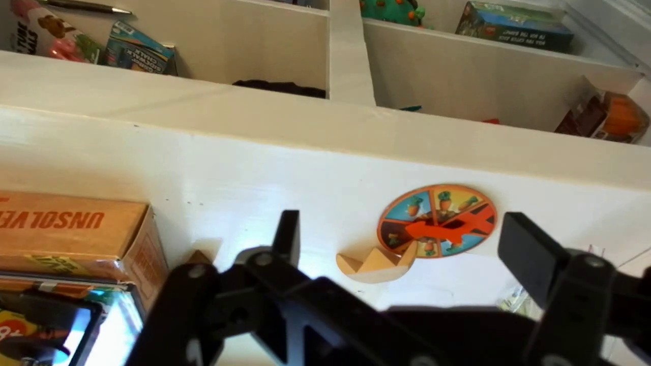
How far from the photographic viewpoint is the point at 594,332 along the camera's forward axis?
79 mm

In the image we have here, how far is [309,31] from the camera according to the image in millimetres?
588

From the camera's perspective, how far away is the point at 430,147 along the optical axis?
27.8 centimetres

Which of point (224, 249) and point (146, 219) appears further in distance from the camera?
point (224, 249)

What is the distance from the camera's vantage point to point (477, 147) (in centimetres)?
28.9

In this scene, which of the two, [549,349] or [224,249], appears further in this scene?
[224,249]

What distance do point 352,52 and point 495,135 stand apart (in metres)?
0.199

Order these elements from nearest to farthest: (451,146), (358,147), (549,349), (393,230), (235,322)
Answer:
1. (549,349)
2. (235,322)
3. (358,147)
4. (451,146)
5. (393,230)

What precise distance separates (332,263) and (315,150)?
0.133 meters

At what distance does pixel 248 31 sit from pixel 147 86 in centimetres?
36.0

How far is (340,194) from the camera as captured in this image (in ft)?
0.926

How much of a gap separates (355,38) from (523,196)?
27.7 cm

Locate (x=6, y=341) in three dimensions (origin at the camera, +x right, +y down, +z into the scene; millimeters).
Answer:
(-218, 107, 254)

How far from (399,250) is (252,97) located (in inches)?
7.02

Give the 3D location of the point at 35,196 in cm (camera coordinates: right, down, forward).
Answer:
(-21.3, 0.9, 27.2)

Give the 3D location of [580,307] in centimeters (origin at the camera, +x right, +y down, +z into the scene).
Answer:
(5.9, 2.9, 8.8)

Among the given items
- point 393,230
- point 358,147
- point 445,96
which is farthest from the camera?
point 445,96

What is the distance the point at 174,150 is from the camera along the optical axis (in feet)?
0.819

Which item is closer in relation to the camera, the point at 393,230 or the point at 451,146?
the point at 451,146

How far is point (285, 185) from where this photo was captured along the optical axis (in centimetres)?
27.4

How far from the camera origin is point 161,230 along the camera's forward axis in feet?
1.009

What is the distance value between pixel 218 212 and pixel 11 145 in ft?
0.456

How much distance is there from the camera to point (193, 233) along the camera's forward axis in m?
0.312
